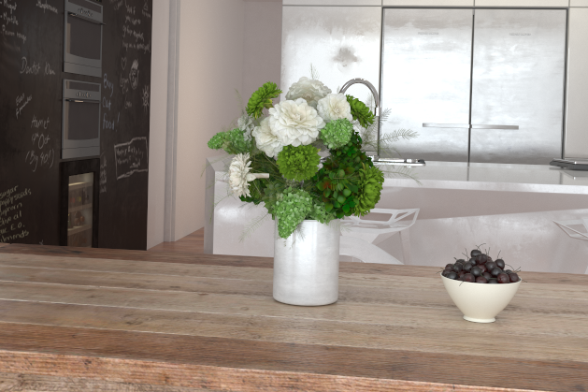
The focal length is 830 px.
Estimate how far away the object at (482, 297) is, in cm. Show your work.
Endpoints: (442, 278), (522, 282)
Physical size ≈ 14.9 cm
Apparent size = √((522 - 442)² + (282 - 278)²) = 80 px
Distance from the camera = focal length × physical size / apparent size = 830 × 14.9 / 80 = 154.6 cm
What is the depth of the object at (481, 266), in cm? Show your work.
Endpoints: (440, 273), (520, 278)
Physical size ≈ 14.9 cm
Apparent size = √((520 - 440)² + (278 - 273)²) = 80 px
Distance from the camera = focal length × physical size / apparent size = 830 × 14.9 / 80 = 154.6 cm
